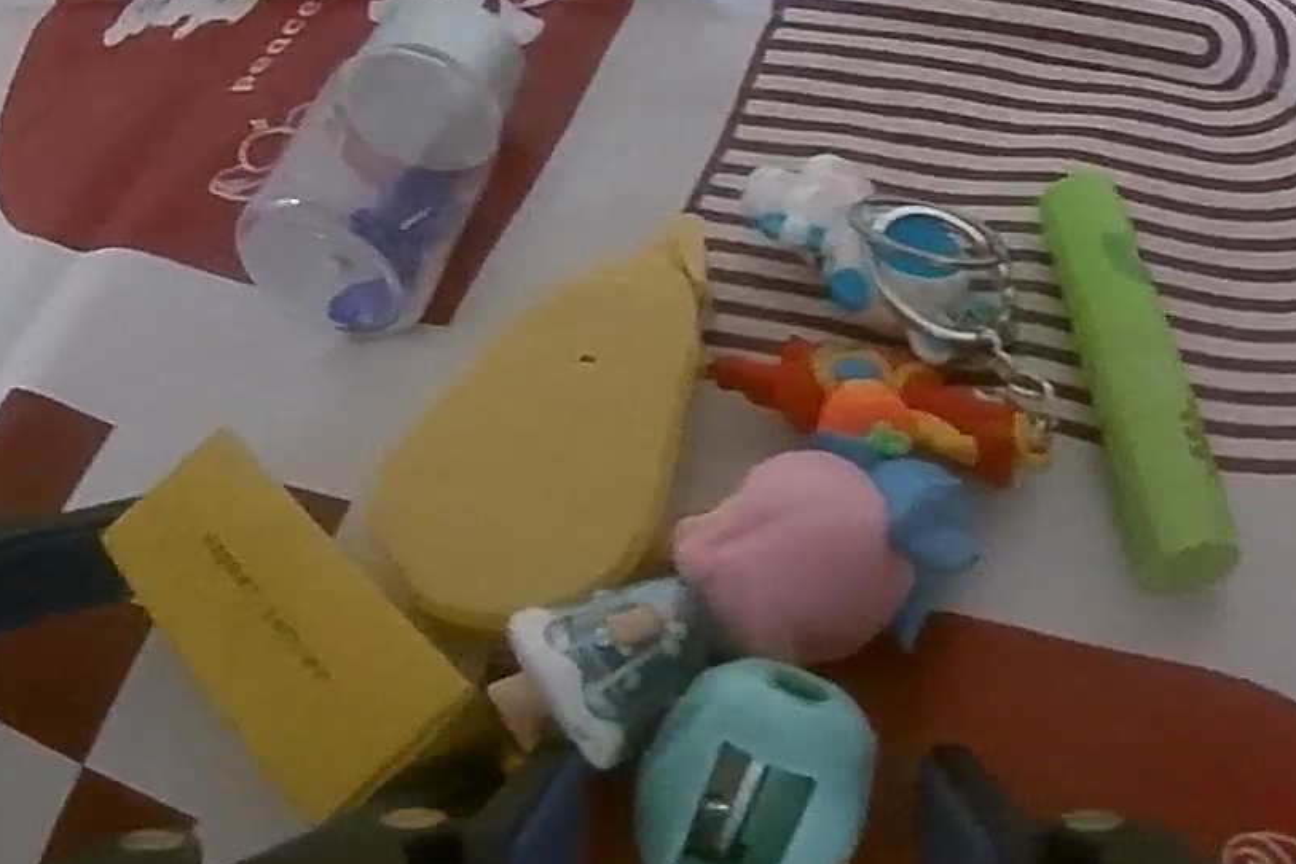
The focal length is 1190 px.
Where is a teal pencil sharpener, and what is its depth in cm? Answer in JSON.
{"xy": [759, 767], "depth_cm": 14.6}
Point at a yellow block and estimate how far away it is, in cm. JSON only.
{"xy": [289, 638], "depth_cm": 16.4}
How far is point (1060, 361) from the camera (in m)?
0.21
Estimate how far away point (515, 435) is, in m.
0.20
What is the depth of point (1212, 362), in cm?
20.9
